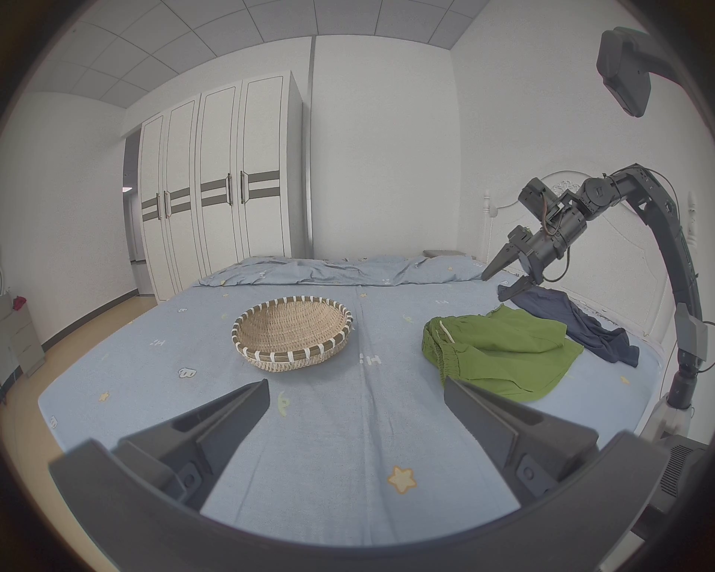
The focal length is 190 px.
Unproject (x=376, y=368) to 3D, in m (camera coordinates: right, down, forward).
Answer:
(0.039, 0.168, 0.375)

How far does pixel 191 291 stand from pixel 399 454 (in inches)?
43.48

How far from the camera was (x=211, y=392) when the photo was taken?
282 millimetres

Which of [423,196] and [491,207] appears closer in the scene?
[491,207]

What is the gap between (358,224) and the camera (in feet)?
6.03

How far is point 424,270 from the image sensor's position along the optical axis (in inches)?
37.48

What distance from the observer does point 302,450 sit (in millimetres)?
210

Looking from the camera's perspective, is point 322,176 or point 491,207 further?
point 322,176

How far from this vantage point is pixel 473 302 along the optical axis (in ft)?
2.23

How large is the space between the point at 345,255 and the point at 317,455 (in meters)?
1.79

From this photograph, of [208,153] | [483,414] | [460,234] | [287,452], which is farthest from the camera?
[460,234]

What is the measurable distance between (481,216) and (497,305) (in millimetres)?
1192

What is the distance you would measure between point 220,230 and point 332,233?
100.3 centimetres

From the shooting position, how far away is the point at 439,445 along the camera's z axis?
0.21 m

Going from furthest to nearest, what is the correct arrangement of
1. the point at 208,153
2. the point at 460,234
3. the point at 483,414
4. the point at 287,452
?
the point at 460,234
the point at 208,153
the point at 287,452
the point at 483,414

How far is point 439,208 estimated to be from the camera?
5.981 feet

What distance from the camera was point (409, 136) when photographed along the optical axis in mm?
1570

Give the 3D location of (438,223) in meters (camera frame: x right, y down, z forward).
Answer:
(0.845, -0.653, 1.872)

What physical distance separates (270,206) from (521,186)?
169.9cm

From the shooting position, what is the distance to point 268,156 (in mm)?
1140

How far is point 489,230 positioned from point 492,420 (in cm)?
166.1

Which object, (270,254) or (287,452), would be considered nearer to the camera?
(287,452)

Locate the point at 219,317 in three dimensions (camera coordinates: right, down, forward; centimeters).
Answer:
(-46.9, 10.7, 57.1)
